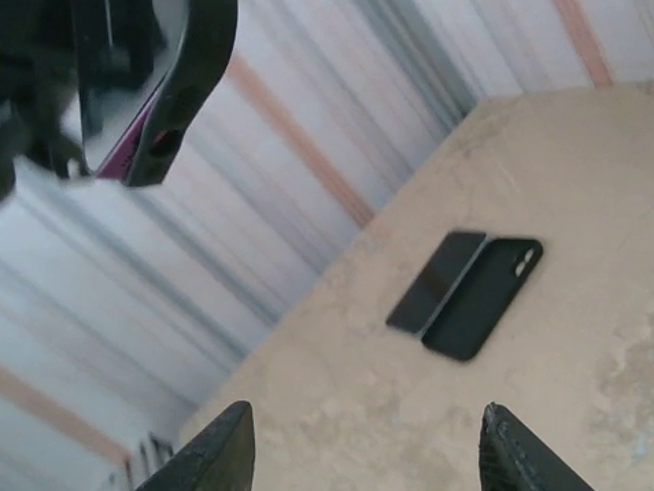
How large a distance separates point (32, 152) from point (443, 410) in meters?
0.371

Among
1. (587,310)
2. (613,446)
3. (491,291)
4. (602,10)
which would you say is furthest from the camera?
(602,10)

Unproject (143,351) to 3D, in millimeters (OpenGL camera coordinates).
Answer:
(-267, -155, -805)

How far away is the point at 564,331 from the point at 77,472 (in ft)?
2.331

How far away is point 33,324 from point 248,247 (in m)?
0.305

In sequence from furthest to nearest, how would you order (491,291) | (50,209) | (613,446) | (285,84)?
(285,84), (50,209), (491,291), (613,446)

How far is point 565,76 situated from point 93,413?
2.656 ft

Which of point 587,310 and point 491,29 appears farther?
point 491,29

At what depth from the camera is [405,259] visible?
0.694 m

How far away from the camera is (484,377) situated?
0.467 m

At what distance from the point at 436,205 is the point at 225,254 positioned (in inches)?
12.76

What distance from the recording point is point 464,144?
0.813 metres

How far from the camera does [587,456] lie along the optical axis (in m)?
0.356

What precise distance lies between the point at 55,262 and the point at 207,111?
0.290 m

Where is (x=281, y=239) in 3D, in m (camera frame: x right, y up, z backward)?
(-0.070, 0.010, -0.858)

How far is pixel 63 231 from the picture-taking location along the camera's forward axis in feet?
2.422

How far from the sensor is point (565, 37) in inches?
25.89

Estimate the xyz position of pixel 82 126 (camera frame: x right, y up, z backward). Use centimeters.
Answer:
(-6.6, 3.2, -15.1)

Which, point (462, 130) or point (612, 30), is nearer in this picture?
point (612, 30)

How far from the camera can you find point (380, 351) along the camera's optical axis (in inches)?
23.31

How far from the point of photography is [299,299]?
887mm

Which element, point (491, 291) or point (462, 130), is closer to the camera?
point (491, 291)

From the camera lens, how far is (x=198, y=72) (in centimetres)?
10.3
